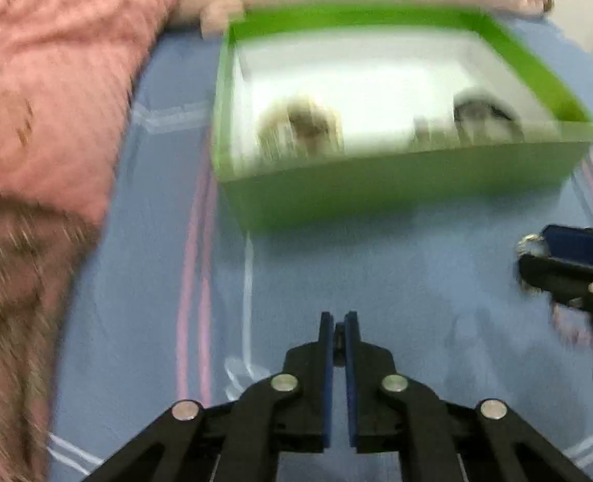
[INFO] camera-to-spot at pixel (480, 317) distance: 171 mm
[INFO] how much farther the spot at pixel (414, 100) is than the spot at pixel (283, 274): 68 mm
[INFO] measured depth of the spot at pixel (444, 416): 63 mm
[INFO] the spot at pixel (310, 263) range from camera: 202 mm
